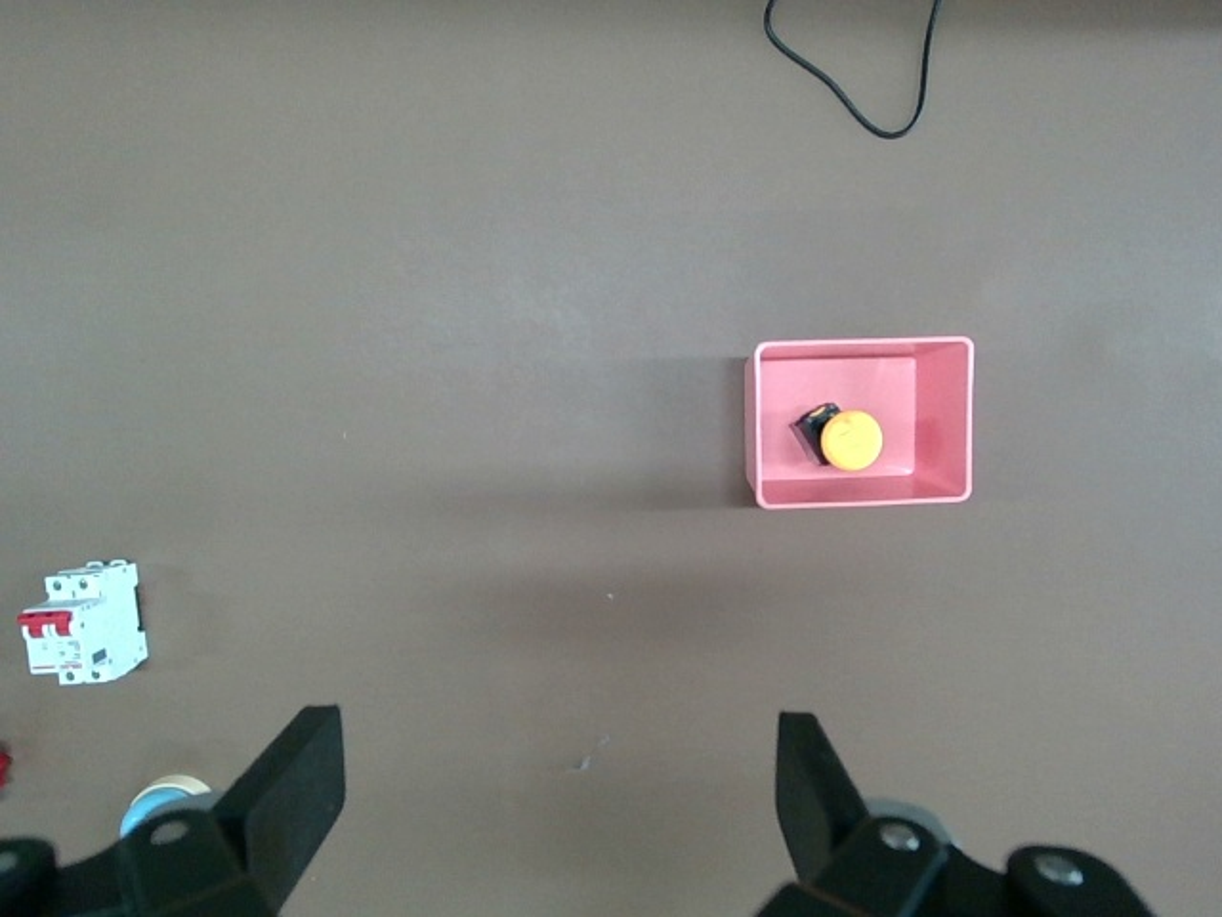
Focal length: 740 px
| the pink box z-depth | 551 mm |
| true width of the yellow button | 38 mm |
| depth reading for the yellow button | 471 mm |
